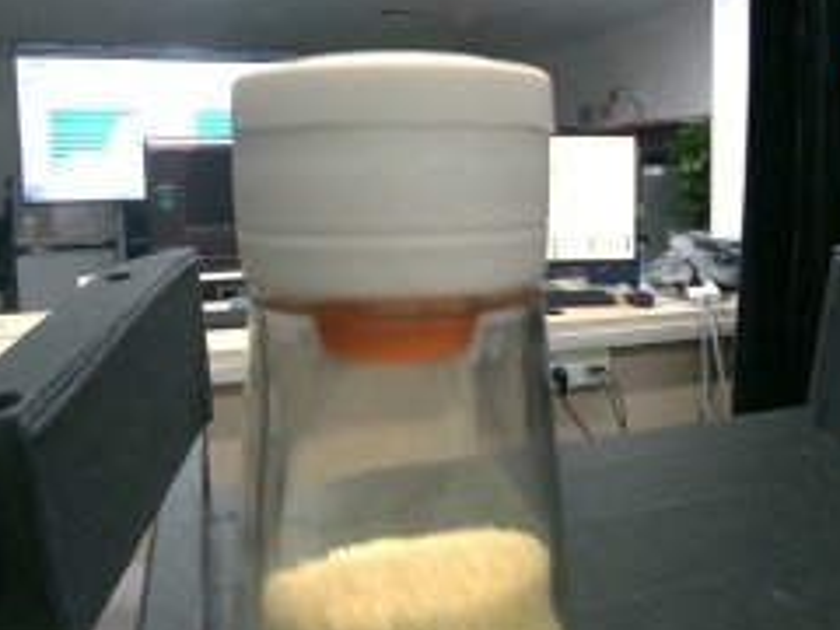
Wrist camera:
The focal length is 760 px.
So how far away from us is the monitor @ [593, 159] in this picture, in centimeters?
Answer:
Roughly 182.3 cm.
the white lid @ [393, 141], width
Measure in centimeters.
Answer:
The white lid @ [393, 141]: about 3.3 cm.
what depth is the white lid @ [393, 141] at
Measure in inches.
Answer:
Somewhere near 4.0 in.
